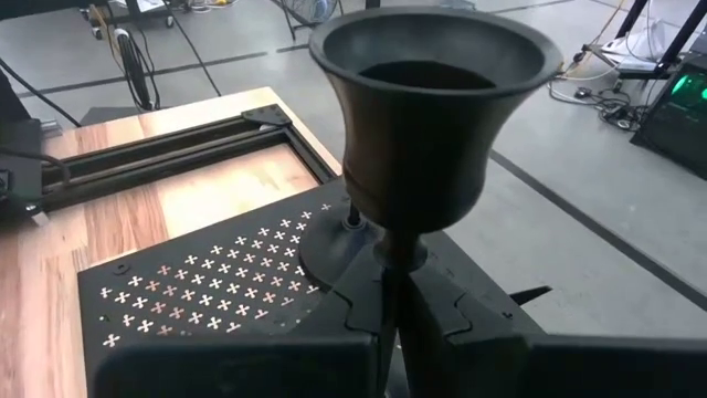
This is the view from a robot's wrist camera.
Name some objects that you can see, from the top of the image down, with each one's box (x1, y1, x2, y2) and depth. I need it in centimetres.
black metal frame: [582, 0, 707, 80], 249.5 cm
black cable: [117, 31, 161, 111], 116.3 cm
black metal frame: [41, 105, 336, 211], 45.9 cm
black cable: [0, 146, 71, 202], 43.5 cm
black perforated board: [78, 180, 541, 395], 21.8 cm

